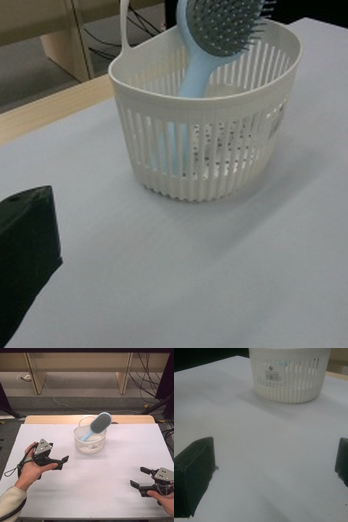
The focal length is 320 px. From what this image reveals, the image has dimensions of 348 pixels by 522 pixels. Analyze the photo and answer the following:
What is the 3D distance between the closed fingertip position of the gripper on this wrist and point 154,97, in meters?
0.100

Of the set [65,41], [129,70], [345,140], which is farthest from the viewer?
[65,41]

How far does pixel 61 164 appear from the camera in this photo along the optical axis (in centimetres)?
30.4

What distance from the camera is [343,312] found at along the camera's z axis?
195 millimetres

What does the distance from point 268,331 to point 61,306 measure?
0.131 metres

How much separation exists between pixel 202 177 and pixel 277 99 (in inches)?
3.04

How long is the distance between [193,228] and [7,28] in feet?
5.014

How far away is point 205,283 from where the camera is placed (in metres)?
0.212

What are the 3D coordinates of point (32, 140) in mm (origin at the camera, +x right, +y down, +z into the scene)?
(-147, -36, 333)

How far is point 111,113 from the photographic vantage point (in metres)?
0.366

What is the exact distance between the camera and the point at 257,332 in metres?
0.188

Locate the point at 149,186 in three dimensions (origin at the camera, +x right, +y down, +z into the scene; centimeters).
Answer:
(-2.0, 1.0, 26.8)

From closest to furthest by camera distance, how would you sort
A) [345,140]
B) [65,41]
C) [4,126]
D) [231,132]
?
[231,132] → [345,140] → [4,126] → [65,41]

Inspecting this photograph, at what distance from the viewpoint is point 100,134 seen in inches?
13.28

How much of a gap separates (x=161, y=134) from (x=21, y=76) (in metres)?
1.999

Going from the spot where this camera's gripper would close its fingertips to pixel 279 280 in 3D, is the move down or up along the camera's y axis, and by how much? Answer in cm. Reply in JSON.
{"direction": "down", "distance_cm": 6.5}

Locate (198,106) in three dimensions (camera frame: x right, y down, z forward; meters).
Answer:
(0.015, -0.040, 0.189)

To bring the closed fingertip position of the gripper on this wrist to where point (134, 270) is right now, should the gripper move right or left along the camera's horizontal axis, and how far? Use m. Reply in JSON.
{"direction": "left", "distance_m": 0.041}

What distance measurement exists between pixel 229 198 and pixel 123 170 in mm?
101

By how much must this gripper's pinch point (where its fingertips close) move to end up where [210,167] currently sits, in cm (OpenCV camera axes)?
(1.4, -1.2, 11.4)

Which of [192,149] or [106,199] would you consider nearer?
[192,149]

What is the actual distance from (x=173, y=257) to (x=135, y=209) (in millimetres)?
55

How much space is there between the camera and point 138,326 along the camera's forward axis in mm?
193

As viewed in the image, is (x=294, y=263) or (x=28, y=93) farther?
(x=28, y=93)

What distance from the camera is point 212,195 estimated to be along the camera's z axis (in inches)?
9.90

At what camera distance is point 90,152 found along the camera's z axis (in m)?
0.315

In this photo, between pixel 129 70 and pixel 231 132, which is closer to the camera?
pixel 231 132
